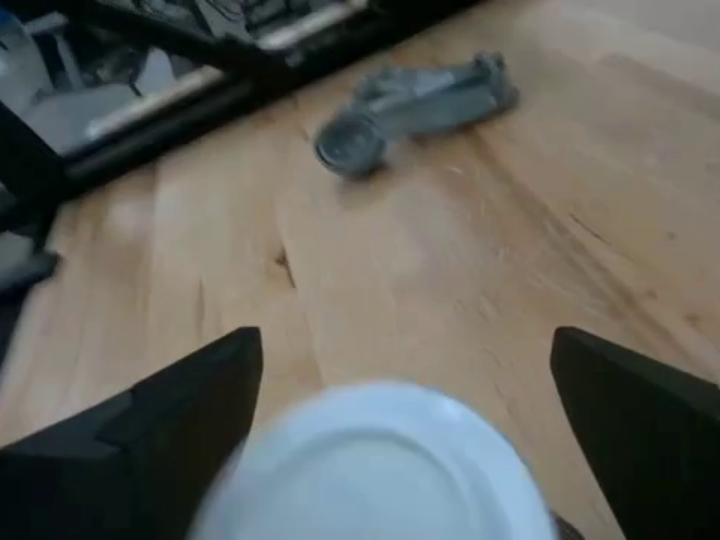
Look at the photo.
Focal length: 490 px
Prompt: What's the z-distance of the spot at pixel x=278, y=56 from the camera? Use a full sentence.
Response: The spot at pixel x=278, y=56 sits 16.1in from the camera.

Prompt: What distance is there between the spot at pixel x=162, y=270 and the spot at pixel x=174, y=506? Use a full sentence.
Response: distance from the spot at pixel x=162, y=270 to the spot at pixel x=174, y=506 is roughly 10.1in

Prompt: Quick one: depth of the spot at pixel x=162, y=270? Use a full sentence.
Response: In this image, the depth of the spot at pixel x=162, y=270 is roughly 11.9in.

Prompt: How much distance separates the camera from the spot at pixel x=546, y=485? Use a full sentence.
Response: Judging by eye, the spot at pixel x=546, y=485 is 5.8in from the camera.

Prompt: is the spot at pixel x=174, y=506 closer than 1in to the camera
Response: No

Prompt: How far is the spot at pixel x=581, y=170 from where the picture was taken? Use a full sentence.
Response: Seen from the camera, the spot at pixel x=581, y=170 lies at a depth of 9.3in.

